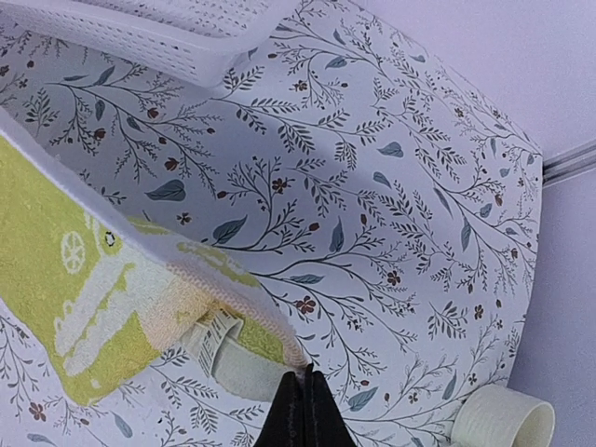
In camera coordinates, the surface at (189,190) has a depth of 255 mm.
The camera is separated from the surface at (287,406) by 71 mm.
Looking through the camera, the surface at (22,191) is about 171 mm away.
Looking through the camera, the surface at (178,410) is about 214 mm away.
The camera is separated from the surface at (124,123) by 249 mm.
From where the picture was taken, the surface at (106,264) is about 175 mm away.
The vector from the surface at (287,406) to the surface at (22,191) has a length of 235 mm.
